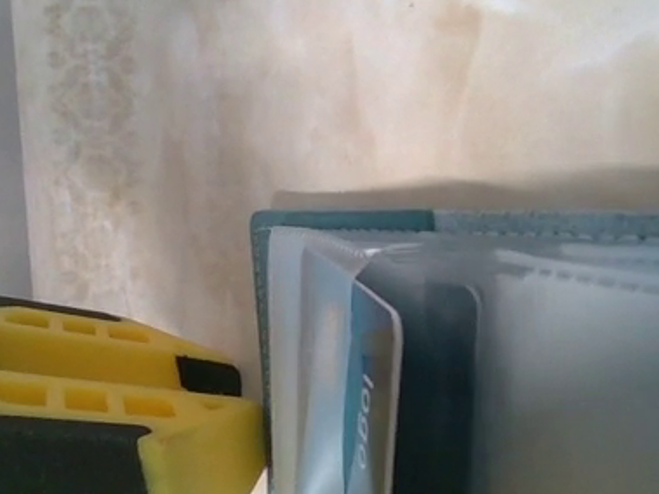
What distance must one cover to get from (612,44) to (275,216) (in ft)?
0.283

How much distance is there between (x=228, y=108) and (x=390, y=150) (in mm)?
69

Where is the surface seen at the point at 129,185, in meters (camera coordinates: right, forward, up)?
(-0.072, 0.253, 0.022)

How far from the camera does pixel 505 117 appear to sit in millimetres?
89

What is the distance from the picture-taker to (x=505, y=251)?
85 mm

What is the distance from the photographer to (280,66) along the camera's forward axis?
14.4 cm

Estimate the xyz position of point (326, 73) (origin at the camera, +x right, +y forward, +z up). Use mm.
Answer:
(-1, 128, 31)

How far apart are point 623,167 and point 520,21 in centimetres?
2.4

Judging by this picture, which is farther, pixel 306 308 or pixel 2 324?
pixel 2 324

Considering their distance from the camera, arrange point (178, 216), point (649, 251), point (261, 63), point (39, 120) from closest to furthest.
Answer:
point (649, 251)
point (261, 63)
point (178, 216)
point (39, 120)

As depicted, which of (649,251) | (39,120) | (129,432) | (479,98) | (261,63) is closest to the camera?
(649,251)

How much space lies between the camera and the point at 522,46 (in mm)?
86

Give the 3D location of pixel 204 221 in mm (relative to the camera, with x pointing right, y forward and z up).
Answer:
(-34, 189, 7)

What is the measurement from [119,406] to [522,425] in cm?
7.8

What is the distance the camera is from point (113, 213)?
27.8 cm

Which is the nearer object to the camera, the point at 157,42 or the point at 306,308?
the point at 306,308

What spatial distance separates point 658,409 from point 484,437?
0.027 metres

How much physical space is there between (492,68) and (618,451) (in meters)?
0.050

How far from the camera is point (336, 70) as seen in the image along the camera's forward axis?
0.409 ft

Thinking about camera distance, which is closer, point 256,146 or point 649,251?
point 649,251

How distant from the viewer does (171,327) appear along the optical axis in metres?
0.222

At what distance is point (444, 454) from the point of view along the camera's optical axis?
0.307ft

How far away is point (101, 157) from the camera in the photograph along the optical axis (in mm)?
288
